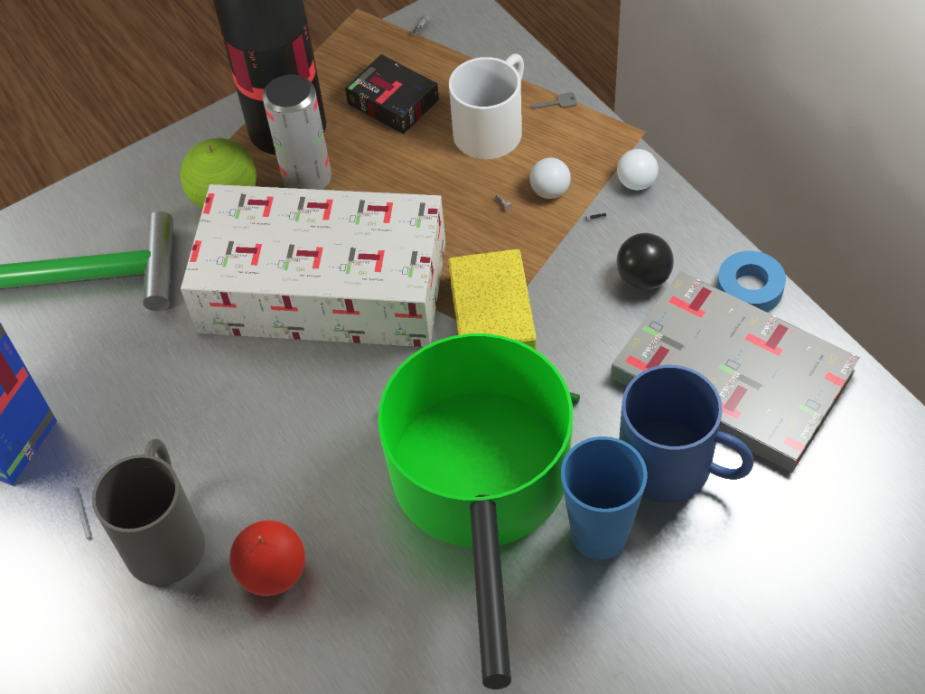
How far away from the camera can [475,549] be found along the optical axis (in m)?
1.107

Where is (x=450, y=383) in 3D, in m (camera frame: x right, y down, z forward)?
(-0.012, 0.034, 1.285)

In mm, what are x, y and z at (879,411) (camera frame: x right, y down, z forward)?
(390, 60, 1274)

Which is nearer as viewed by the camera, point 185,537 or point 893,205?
point 185,537

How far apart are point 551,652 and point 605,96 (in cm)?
142.8

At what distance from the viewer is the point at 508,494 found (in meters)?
1.139

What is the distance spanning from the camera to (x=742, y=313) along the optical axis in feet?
4.319

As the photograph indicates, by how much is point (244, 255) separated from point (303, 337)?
0.101 metres

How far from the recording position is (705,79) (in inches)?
70.53

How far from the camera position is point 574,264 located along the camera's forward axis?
4.561ft

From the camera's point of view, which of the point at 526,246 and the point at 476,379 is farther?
the point at 526,246

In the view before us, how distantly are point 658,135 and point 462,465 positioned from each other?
2.871ft

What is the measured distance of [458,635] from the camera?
1171 millimetres

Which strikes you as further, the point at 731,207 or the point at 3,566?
the point at 731,207

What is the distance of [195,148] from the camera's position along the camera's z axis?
141.5 cm

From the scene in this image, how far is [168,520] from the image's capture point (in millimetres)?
1138

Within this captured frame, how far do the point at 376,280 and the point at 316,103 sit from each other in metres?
0.209

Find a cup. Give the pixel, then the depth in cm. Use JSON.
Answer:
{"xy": [602, 486], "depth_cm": 119.7}
